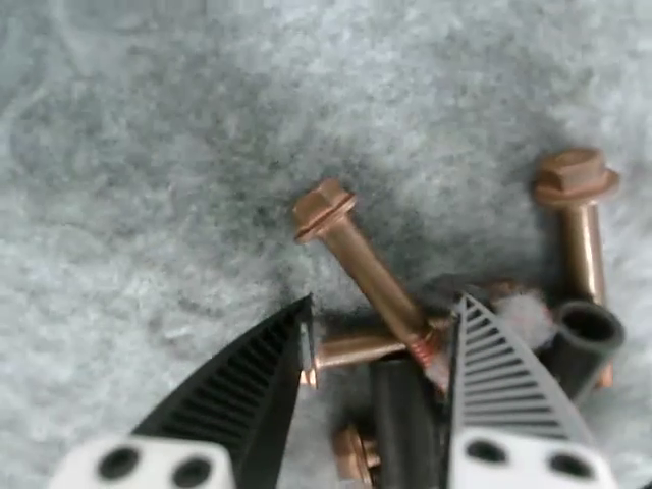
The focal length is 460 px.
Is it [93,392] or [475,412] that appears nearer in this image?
[475,412]

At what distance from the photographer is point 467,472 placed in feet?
0.228

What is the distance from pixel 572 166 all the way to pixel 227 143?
8.8 centimetres

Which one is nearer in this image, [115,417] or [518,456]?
[518,456]

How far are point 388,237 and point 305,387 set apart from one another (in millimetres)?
54

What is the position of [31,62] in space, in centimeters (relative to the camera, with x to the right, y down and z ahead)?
(-7.2, -4.5, 11.1)

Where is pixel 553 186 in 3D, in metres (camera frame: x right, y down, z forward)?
(0.059, -0.015, 0.120)

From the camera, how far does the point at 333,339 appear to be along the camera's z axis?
0.132 metres

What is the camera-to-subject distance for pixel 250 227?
0.127 metres

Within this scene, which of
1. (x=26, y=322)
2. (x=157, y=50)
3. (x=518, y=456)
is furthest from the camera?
(x=26, y=322)

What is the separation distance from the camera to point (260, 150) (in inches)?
4.73

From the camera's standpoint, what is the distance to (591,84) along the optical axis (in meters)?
0.118

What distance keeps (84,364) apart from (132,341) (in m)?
0.017

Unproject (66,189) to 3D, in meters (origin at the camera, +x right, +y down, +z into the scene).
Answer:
(-0.069, -0.015, 0.121)

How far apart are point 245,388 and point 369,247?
4.9 cm

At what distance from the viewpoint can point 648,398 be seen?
0.149 m

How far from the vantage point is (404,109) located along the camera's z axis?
11.8 centimetres

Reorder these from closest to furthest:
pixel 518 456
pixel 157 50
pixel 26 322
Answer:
pixel 518 456 → pixel 157 50 → pixel 26 322

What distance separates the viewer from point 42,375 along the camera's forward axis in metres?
0.138

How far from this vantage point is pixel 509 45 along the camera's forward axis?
0.114 meters

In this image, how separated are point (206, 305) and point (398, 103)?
77 mm

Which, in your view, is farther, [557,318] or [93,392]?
[93,392]
